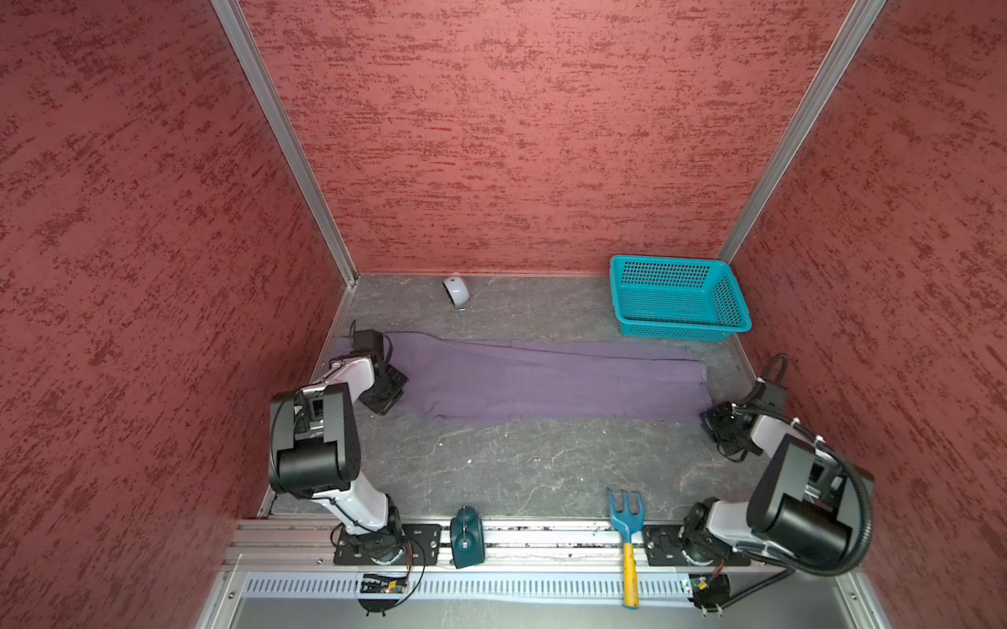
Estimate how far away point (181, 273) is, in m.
0.640
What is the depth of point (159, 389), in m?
0.602
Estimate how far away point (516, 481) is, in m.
0.836
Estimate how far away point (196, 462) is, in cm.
67.1
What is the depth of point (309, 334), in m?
1.037
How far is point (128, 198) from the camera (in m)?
0.551
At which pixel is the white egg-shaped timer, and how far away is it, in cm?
(455, 286), 108.9 cm
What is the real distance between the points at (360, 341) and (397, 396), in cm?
17.2
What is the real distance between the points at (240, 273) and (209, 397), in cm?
24.9
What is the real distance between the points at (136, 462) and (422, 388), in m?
0.518
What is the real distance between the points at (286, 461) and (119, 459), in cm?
29.3
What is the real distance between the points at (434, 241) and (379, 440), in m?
0.593
